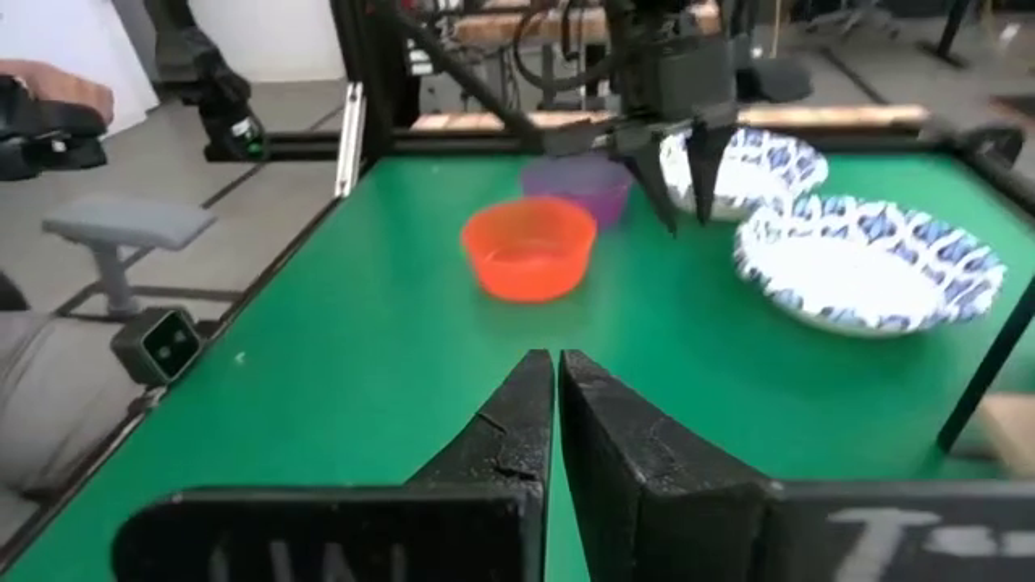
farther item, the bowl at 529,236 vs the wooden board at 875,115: wooden board
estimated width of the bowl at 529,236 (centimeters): 12.0
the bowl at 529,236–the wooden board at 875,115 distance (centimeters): 56.8
